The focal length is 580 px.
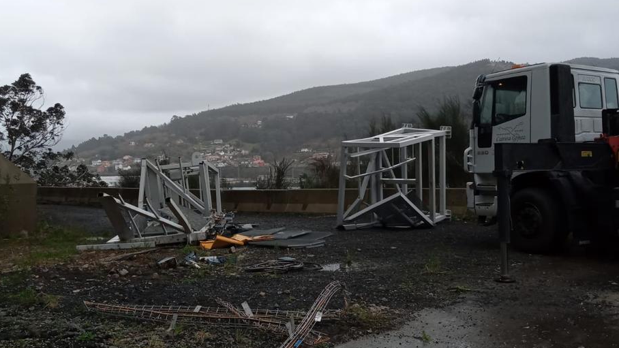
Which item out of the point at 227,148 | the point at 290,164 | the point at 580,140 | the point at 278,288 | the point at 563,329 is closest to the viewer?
the point at 563,329

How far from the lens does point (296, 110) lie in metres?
52.9

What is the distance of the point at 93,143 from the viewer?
38.8m

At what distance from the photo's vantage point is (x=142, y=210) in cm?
977

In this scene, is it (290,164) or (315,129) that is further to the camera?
(315,129)

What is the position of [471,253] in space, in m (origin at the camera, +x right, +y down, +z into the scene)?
(2.48, 1.22, 8.98)

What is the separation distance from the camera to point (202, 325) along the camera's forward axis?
4994mm

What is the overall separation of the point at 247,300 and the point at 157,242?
4484mm

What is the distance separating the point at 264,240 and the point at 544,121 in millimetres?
5147

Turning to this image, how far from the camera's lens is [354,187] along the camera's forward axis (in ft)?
65.8

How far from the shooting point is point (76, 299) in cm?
599

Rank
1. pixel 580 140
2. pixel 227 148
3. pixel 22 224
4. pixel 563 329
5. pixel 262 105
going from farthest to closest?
1. pixel 262 105
2. pixel 227 148
3. pixel 22 224
4. pixel 580 140
5. pixel 563 329

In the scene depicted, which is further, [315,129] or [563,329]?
[315,129]

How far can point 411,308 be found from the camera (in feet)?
19.1

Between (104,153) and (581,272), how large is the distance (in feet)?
99.2

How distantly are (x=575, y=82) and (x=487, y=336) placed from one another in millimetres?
5919

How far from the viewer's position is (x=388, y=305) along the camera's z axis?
5897 millimetres

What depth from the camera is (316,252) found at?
9339 mm

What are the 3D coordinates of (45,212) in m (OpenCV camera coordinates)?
(-8.68, 1.25, 18.71)

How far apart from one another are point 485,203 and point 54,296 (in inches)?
285

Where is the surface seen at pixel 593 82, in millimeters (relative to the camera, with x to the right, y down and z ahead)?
(4635, -1493, 9676)

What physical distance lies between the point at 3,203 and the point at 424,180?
39.6 feet

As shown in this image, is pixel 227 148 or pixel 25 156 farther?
pixel 227 148
